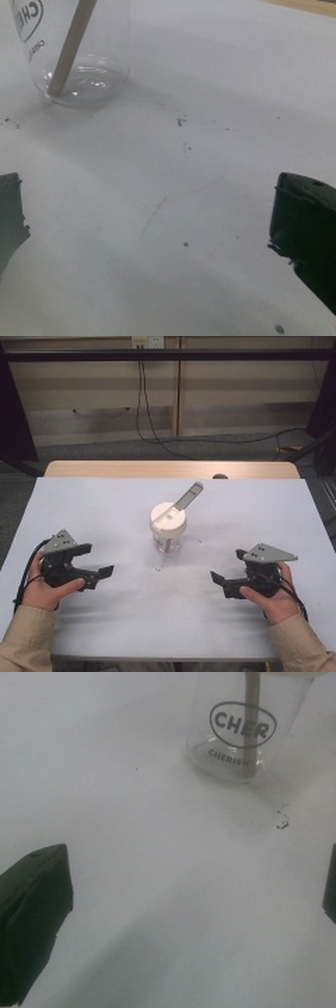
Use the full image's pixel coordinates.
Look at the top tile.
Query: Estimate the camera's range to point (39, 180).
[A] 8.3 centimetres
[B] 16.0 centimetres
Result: B
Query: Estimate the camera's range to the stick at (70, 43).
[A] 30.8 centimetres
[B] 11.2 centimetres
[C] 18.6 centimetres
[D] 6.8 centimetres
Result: C
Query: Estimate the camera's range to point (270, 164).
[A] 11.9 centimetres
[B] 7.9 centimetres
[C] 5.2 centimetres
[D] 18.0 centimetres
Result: D
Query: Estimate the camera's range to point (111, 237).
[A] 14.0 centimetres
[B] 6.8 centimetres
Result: A
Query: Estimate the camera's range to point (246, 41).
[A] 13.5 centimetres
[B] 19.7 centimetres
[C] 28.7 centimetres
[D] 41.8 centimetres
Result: C
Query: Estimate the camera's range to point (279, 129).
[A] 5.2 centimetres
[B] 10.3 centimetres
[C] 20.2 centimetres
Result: C
